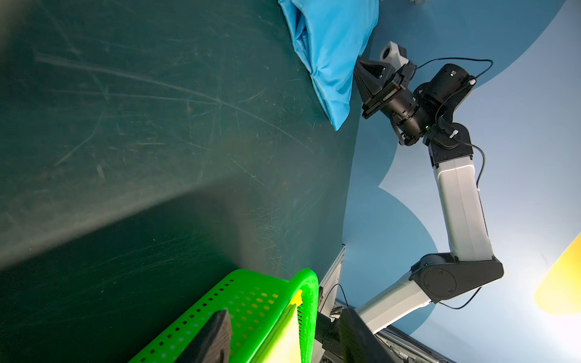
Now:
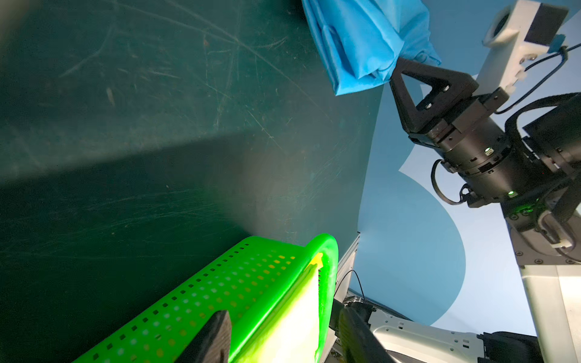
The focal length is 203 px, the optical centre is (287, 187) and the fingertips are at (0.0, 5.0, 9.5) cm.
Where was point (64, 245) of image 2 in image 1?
[55, 311]
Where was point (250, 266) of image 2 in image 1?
[234, 306]
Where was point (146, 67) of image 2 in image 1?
[134, 140]
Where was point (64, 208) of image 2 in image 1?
[55, 278]
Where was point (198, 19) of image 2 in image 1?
[181, 91]
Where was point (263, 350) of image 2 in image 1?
out of view
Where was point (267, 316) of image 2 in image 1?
[250, 361]
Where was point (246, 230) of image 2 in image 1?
[232, 263]
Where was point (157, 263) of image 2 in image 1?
[145, 310]
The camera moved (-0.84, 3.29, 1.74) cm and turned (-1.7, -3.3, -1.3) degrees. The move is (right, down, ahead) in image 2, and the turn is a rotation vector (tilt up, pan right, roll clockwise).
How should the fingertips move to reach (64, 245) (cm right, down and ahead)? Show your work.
In image 1: (55, 311)
Lens distortion: small, but non-square pixels can throw off triangulation
Depth ≈ 11.6 cm
Right of the camera ≈ -12.8 cm
Down from the camera ≈ 3.1 cm
Offset = (right, down, depth) − fingertips = (-12.8, 3.1, 11.6) − (0.0, 5.0, 9.5) = (-12.8, -1.9, 2.1) cm
Between the fingers? no
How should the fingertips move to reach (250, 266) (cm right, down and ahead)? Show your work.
In image 1: (234, 306)
Lens distortion: small, but non-square pixels can throw off triangulation
Depth ≈ 18.8 cm
Right of the camera ≈ -3.4 cm
Down from the camera ≈ 6.8 cm
Offset = (right, down, depth) − fingertips = (-3.4, 6.8, 18.8) − (0.0, 5.0, 9.5) = (-3.4, 1.8, 9.3) cm
Between the fingers? no
